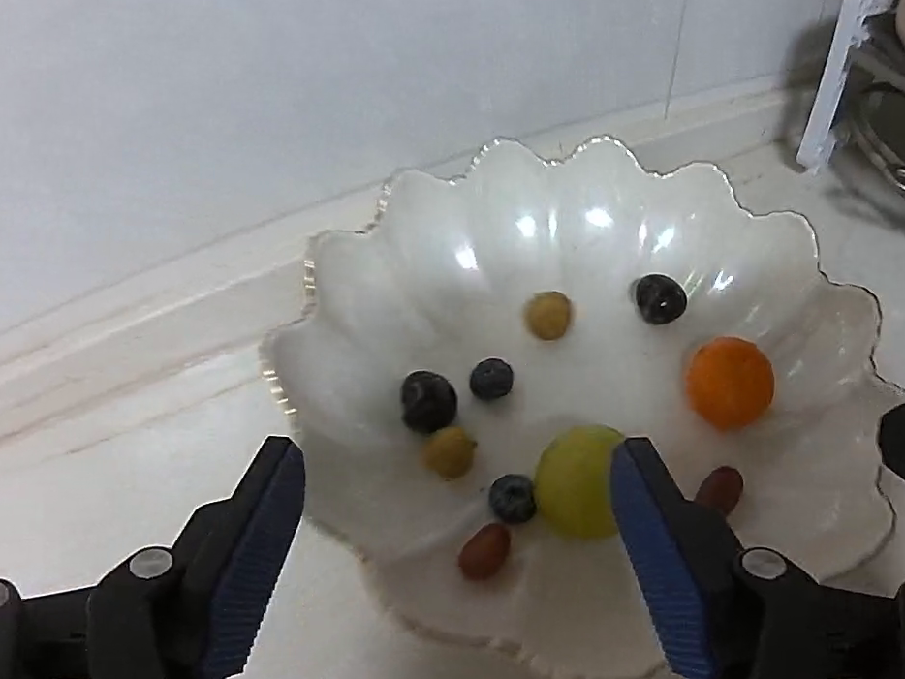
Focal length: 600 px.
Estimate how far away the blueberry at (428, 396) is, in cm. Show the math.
True span ≈ 2.9 cm
Edge pixels: (428, 371), (428, 433)
Apparent span = 433 - 371 = 62 px
Distance = focal length * true span / apparent span = 600 * 2.9 / 62 = 28.1 cm
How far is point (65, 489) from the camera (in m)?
0.266
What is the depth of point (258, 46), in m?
0.244
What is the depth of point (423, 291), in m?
0.319
